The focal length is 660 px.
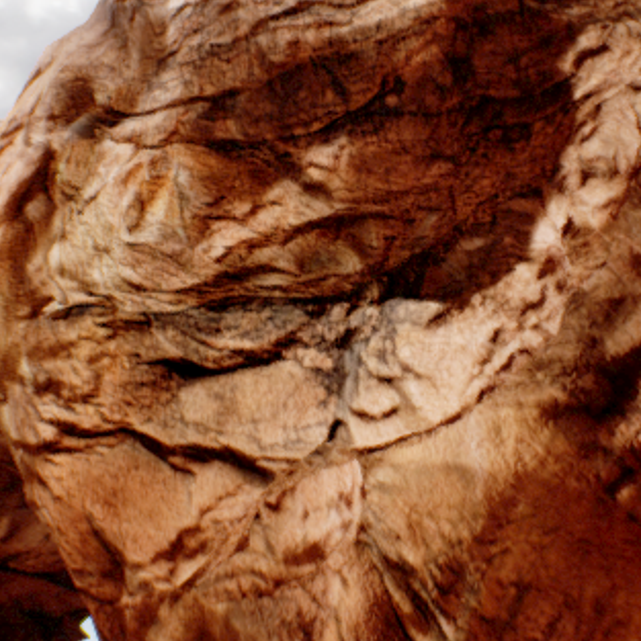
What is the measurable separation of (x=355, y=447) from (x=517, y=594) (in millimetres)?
2635

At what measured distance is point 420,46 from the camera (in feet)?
33.2

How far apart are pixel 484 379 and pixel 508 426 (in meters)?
0.73

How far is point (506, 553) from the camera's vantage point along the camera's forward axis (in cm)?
777

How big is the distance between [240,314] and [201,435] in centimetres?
203

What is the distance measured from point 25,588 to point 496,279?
37133 mm

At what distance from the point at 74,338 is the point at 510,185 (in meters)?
8.39

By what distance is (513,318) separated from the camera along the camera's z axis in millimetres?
8973

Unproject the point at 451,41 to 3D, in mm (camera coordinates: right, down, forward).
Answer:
(2104, -4474, 9897)

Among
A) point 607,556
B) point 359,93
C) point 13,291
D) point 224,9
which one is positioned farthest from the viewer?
point 13,291

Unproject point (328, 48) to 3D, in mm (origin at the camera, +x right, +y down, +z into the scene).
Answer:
(151, -4734, 10916)

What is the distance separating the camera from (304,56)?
11099 mm

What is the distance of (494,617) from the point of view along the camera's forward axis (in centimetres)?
773

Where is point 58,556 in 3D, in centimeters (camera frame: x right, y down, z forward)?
(-621, 555, 1742)

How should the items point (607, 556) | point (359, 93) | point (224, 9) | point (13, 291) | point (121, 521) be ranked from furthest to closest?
point (13, 291), point (224, 9), point (121, 521), point (359, 93), point (607, 556)

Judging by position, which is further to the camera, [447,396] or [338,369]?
[338,369]

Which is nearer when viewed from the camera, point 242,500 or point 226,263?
point 242,500

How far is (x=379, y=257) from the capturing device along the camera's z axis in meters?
10.7

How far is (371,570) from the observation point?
856cm

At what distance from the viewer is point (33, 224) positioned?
14.5 m

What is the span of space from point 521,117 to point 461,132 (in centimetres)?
97

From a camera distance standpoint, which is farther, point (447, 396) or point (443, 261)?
point (443, 261)

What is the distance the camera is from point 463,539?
796 cm
